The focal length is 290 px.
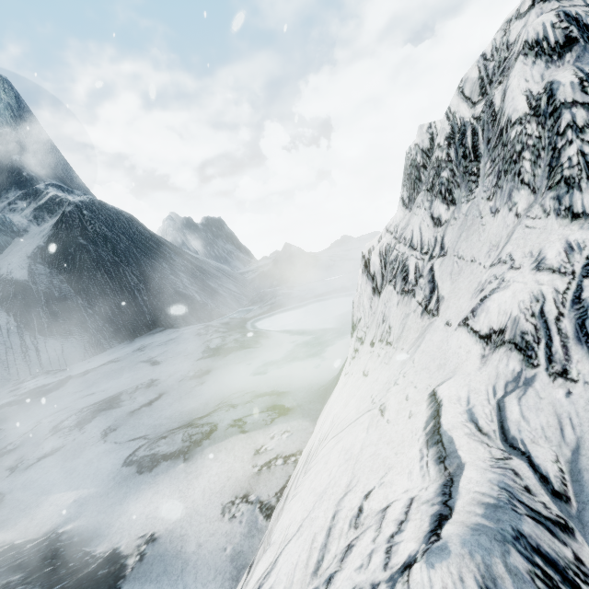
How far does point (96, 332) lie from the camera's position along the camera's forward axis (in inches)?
631

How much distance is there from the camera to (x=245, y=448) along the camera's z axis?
13.5 feet

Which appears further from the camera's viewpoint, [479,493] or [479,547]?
[479,493]

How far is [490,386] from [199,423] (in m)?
4.88

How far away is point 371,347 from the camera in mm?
2775

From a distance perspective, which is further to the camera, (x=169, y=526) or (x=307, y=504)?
(x=169, y=526)

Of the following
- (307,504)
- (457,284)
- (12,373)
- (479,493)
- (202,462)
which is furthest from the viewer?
(12,373)

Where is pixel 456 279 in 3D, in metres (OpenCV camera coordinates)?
(1.19, -0.11, 2.17)

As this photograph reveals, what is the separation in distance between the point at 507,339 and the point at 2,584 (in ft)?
15.2

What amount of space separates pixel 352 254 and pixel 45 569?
29.2m

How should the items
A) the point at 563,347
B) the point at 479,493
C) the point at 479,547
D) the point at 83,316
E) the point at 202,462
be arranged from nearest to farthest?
the point at 479,547 < the point at 479,493 < the point at 563,347 < the point at 202,462 < the point at 83,316

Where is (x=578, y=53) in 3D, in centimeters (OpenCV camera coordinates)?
(189, -160, 196)

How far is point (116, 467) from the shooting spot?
15.4 feet

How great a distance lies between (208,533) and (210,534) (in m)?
0.03

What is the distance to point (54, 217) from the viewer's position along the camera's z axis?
23.3 meters

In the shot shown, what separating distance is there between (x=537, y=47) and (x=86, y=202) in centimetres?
2594

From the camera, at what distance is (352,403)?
2430mm

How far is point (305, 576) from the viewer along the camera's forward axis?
137 cm

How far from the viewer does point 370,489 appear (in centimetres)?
151

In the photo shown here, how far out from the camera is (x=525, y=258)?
5.72 ft

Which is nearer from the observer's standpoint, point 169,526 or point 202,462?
point 169,526

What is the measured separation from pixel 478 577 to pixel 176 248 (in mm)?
27396

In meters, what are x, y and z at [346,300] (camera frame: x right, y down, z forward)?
(2.59, 0.30, 14.65)
